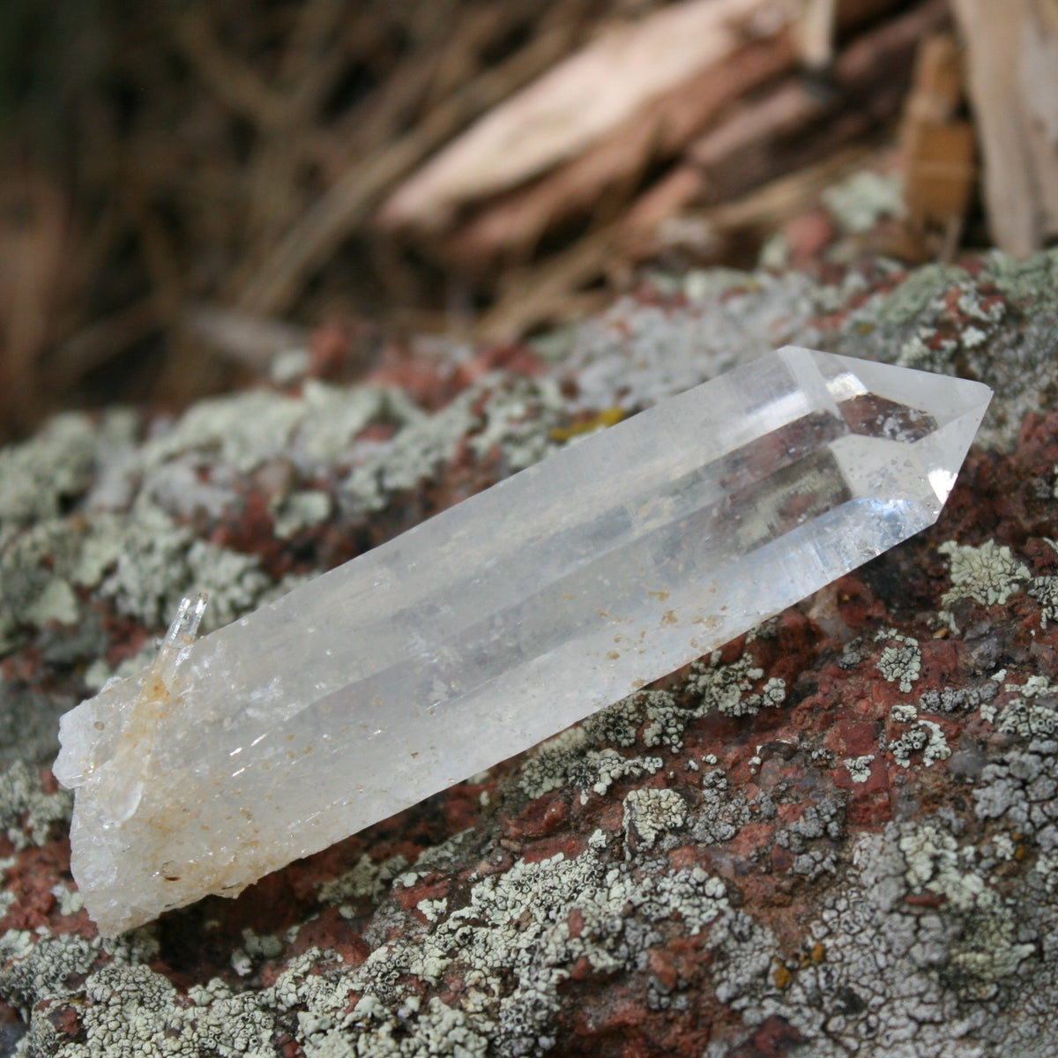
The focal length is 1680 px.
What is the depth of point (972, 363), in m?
0.161
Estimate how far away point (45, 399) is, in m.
0.247
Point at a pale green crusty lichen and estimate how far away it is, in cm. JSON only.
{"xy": [983, 572], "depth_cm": 15.0}
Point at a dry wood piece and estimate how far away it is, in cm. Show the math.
Location: (936, 150)
Opposite edges: (936, 254), (938, 36)
Span in the image = sqrt((938 - 936)^2 + (254 - 36)^2) = 218 px
Real span ≈ 2.4 cm
Distance from the camera = focal length * real span / span in the image = 1680 * 2.4 / 218 = 18.5 cm
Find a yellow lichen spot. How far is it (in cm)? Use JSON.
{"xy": [587, 424], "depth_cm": 17.3}
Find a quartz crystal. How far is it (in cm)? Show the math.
Location: (499, 620)
Opposite edges: (74, 842), (982, 385)
Span in the image = sqrt((982 - 74)^2 + (842 - 385)^2) = 1017 px
Real span ≈ 8.7 cm
Distance from the camera = focal length * real span / span in the image = 1680 * 8.7 / 1017 = 14.4 cm
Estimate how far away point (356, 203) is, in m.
0.242
